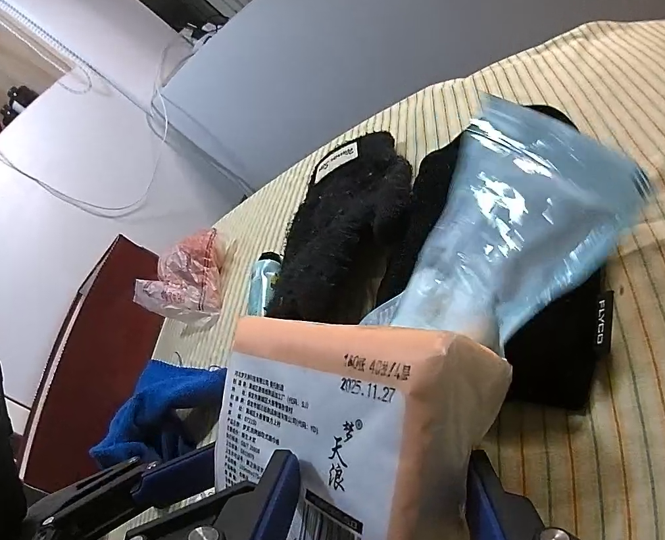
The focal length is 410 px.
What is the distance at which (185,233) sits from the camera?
749 millimetres

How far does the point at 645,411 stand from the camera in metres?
0.10

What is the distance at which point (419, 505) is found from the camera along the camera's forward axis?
0.261 feet

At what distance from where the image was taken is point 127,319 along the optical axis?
41.2 cm

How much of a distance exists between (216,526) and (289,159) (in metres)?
0.81

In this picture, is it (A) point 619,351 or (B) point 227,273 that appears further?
(B) point 227,273

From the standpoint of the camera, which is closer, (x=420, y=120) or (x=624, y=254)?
(x=624, y=254)

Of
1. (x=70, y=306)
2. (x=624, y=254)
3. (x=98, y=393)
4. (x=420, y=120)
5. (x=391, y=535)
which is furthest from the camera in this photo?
(x=70, y=306)

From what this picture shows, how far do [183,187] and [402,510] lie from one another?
0.80 meters

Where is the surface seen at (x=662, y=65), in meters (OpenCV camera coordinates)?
(0.206, -0.154, 0.178)

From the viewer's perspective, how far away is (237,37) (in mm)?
627

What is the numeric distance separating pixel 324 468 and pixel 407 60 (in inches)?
26.54

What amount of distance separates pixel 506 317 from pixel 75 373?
1.301 ft

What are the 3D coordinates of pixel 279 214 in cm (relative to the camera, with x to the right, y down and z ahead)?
(-5.0, -5.4, 38.0)

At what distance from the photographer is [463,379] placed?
0.286 ft

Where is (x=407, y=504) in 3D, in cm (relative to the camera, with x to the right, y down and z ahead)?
(1.6, 5.3, 8.0)

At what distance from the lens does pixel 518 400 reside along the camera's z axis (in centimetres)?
13.2

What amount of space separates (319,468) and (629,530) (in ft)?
0.33

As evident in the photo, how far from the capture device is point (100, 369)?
1.197 ft

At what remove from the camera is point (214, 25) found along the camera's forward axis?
0.91 meters

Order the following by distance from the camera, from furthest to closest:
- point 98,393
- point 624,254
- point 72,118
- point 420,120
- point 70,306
point 72,118
point 70,306
point 98,393
point 420,120
point 624,254

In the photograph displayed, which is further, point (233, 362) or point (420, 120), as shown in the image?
point (420, 120)

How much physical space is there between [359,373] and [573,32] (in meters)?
0.34
